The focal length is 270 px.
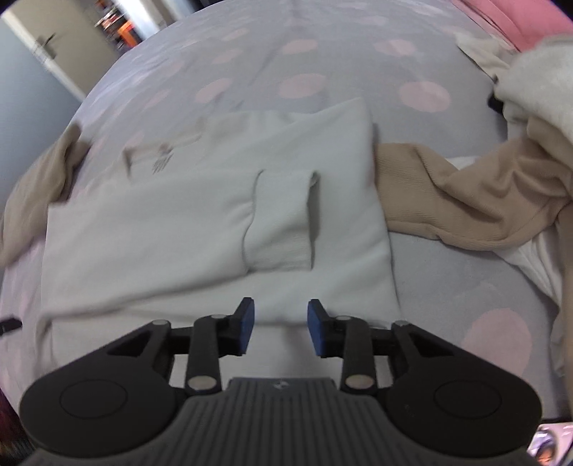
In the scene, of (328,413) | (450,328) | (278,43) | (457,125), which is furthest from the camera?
(278,43)

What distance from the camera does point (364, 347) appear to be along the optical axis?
75 millimetres

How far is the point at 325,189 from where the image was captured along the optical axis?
0.738 feet

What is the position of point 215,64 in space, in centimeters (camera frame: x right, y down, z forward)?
(-14.6, -38.0, 46.8)

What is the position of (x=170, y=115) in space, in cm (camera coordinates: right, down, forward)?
(-20.7, -23.3, 42.0)

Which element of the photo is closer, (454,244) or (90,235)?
(454,244)

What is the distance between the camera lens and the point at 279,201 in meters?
0.223

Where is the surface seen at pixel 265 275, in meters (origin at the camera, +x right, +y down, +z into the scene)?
(-0.015, 0.027, 0.225)

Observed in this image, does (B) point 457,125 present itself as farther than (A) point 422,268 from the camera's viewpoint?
Yes

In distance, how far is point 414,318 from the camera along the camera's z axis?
0.185 m

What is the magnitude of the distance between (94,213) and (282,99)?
0.323m

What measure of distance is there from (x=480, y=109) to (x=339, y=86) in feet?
0.640

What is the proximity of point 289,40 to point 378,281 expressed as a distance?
498 mm

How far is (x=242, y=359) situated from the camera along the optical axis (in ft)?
0.697

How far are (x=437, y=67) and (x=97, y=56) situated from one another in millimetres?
2624

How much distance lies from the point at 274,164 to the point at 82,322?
322 millimetres

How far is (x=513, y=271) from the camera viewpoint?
16.7cm

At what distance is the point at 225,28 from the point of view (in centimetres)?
58.5

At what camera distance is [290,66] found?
0.376m

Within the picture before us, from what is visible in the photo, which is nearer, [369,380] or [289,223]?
[369,380]

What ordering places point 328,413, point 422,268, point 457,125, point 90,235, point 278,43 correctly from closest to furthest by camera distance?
point 328,413
point 422,268
point 457,125
point 90,235
point 278,43

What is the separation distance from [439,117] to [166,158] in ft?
1.232

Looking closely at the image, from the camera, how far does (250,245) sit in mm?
219
